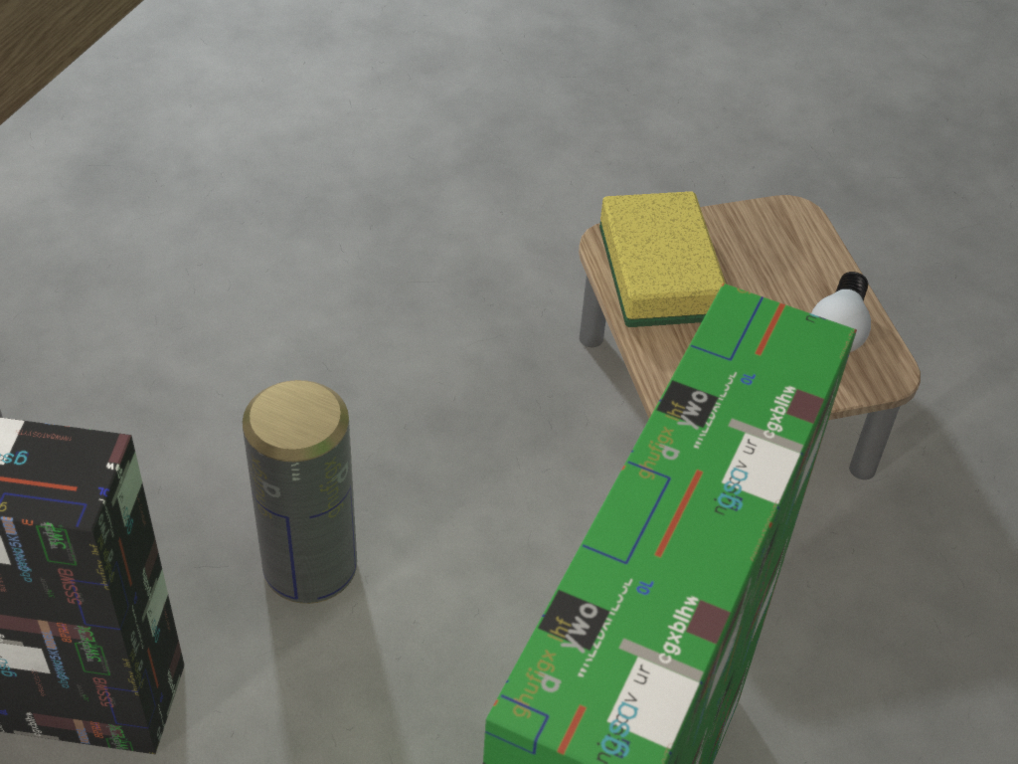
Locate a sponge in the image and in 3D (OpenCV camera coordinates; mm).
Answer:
(660, 258), at (88, -72, 851)

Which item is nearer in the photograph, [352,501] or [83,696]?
[83,696]

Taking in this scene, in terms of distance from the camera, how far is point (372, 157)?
1.074 meters

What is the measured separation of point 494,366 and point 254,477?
238mm

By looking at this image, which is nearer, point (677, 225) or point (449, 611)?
point (449, 611)

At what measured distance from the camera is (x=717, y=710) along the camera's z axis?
0.610 meters

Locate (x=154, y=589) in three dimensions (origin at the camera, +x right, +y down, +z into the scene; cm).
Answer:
(-17.1, 10.0, 70.8)

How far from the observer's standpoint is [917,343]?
0.971 metres

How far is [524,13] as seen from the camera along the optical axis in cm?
120.5

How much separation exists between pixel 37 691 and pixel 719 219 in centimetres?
48.4

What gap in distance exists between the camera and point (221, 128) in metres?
1.088

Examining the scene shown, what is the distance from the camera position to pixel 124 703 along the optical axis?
2.339 feet

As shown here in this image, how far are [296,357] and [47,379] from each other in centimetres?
15.5

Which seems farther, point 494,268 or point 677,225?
point 494,268

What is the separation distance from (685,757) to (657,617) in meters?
0.071

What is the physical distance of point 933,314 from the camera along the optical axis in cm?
99.0

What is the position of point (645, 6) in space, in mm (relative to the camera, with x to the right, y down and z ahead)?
(114, -313, 1220)

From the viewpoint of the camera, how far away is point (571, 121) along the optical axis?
1.112 metres
